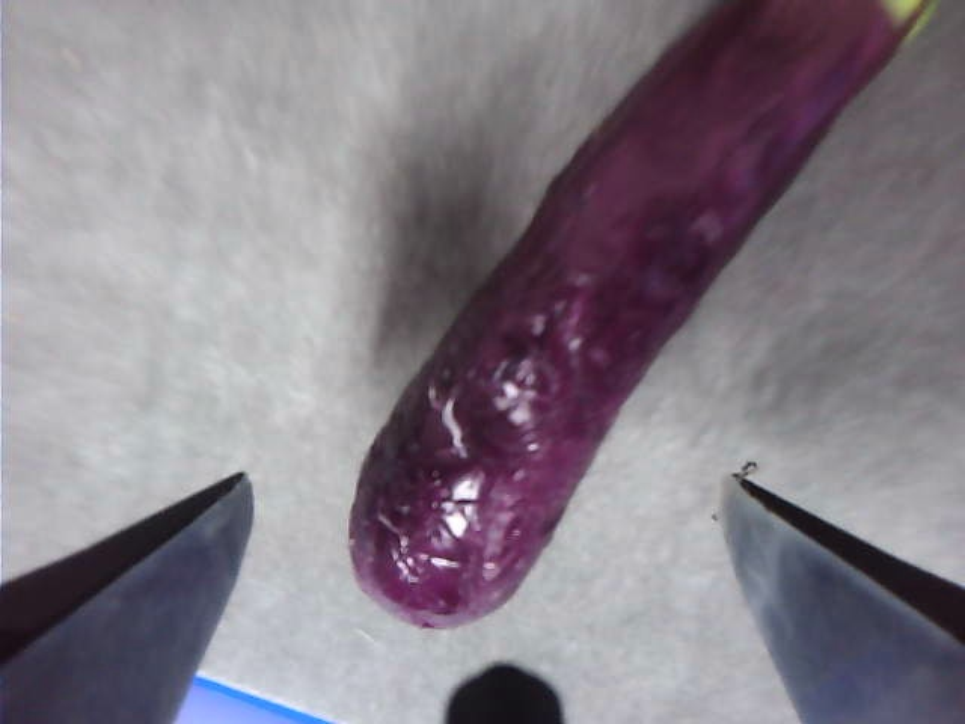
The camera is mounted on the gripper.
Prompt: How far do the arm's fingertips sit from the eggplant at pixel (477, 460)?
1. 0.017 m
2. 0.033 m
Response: 1. 0.017 m

